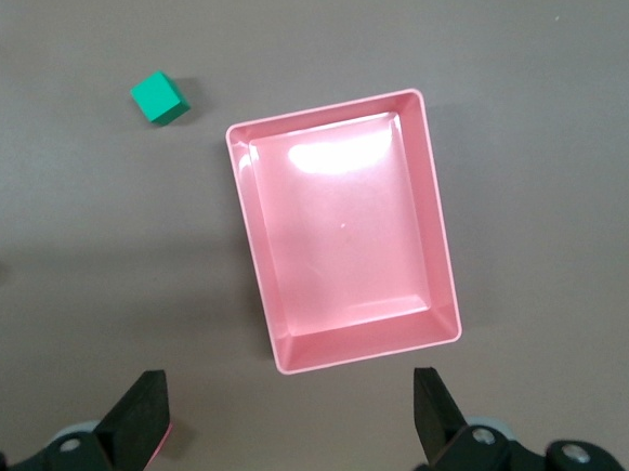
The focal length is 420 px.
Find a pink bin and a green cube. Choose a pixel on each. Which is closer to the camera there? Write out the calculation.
Pink bin: at (343, 233), depth ≈ 61.8 cm
Green cube: at (161, 97), depth ≈ 54.8 cm
Comparison: 54.8 < 61.8
Closer to the camera: green cube
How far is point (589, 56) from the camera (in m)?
0.587
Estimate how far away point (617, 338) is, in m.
0.638
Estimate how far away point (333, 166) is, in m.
0.605
